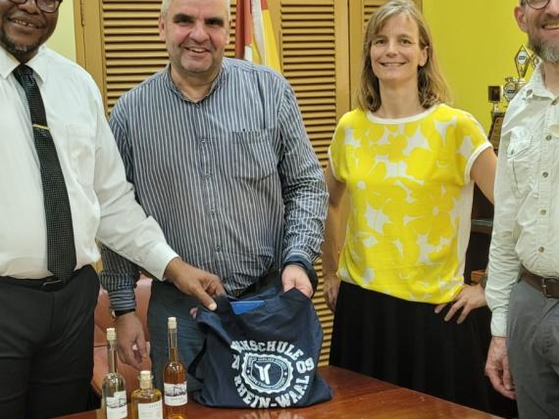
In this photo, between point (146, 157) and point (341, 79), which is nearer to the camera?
point (146, 157)

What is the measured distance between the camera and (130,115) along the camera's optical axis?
7.34 feet

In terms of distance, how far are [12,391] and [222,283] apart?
0.56 meters

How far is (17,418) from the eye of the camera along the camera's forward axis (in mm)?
1919

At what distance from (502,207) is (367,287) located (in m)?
0.45

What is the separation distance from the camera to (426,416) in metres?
1.78

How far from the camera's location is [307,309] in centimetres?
190

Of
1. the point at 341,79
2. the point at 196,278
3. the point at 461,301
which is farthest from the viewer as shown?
the point at 341,79

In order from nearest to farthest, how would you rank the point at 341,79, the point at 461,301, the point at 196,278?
the point at 196,278 < the point at 461,301 < the point at 341,79

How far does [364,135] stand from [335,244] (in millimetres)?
384

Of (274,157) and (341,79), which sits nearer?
(274,157)

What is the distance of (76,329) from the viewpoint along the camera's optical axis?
1990mm

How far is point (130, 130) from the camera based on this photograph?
2225mm

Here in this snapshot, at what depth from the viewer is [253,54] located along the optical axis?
3730 millimetres

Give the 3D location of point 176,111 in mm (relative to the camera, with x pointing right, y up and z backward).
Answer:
(-260, 248, -2203)

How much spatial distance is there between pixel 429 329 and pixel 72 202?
41.4 inches

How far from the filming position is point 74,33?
3780 millimetres

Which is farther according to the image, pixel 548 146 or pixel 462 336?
pixel 462 336

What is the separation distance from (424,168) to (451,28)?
224 centimetres

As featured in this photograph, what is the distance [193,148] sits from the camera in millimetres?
2179

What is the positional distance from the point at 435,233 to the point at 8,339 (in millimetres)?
1154

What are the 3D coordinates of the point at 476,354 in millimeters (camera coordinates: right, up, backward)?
(550, -408, -2470)

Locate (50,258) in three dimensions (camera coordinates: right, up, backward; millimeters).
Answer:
(-494, -107, -1876)
